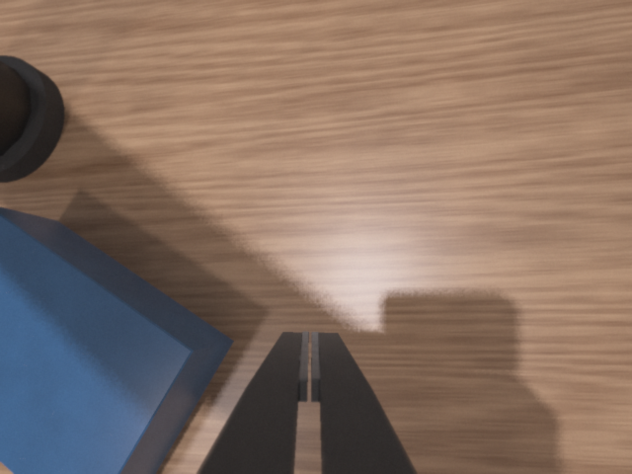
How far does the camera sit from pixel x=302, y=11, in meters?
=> 0.290
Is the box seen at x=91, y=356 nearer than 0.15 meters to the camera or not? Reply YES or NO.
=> NO
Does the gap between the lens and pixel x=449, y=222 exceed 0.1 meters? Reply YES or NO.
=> YES
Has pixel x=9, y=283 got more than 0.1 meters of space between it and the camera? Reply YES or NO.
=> YES
